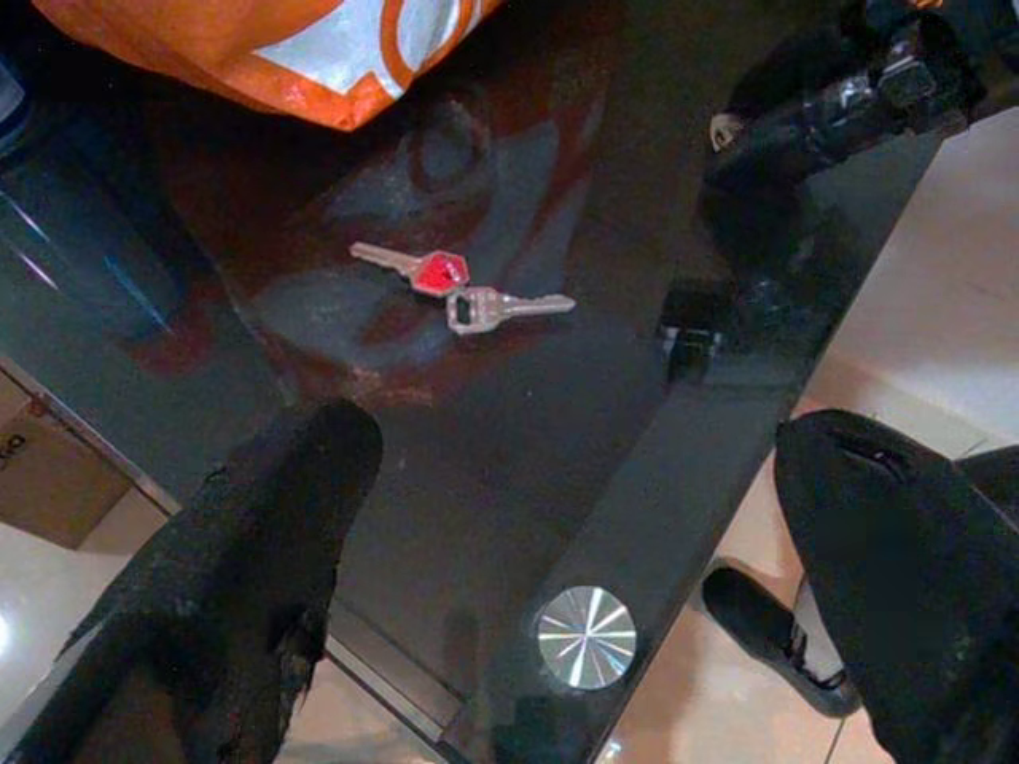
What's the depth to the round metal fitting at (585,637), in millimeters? Approx. 193 millimeters
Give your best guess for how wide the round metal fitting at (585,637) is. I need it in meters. Approx. 0.031 meters
